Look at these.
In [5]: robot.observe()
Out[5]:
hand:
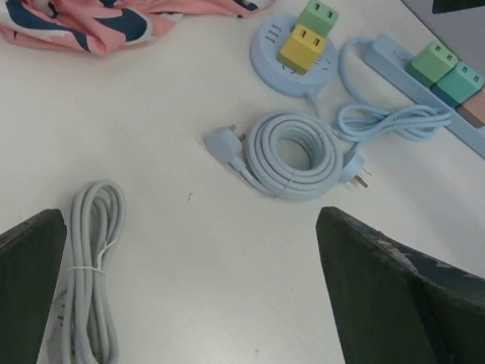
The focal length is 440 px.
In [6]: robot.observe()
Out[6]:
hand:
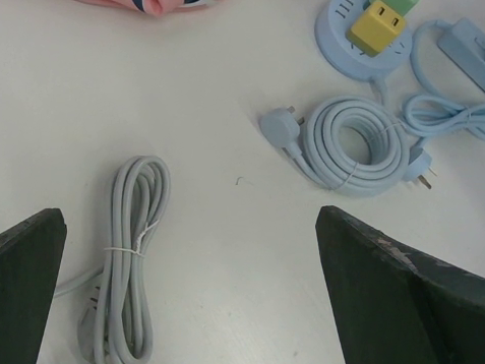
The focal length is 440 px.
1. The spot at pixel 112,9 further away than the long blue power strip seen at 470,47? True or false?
False
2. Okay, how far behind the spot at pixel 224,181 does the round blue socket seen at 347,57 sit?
Approximately 68 millimeters
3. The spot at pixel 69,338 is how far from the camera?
Approximately 330 millimeters
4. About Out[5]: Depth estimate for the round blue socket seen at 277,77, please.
Approximately 530 millimeters
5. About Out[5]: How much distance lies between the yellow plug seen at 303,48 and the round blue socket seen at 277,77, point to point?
Approximately 48 millimeters
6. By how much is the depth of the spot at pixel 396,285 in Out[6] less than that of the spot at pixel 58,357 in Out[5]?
241 millimeters
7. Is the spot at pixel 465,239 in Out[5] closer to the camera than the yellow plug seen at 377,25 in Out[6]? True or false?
False
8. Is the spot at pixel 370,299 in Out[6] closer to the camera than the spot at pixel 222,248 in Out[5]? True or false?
True
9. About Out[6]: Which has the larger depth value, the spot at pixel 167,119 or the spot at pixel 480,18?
The spot at pixel 480,18
